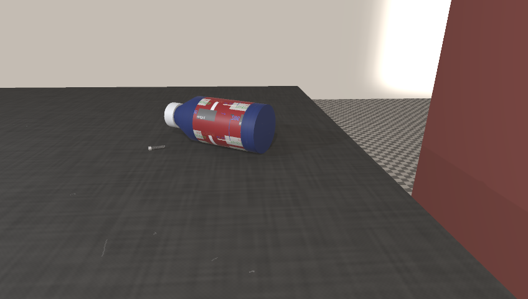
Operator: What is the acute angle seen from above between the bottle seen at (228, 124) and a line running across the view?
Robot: 27°
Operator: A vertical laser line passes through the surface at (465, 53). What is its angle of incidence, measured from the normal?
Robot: 90°
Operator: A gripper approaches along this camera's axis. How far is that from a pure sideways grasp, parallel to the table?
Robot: 21°
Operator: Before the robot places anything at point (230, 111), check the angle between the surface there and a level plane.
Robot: 43°
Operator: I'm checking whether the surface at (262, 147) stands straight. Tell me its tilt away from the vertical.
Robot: 0°
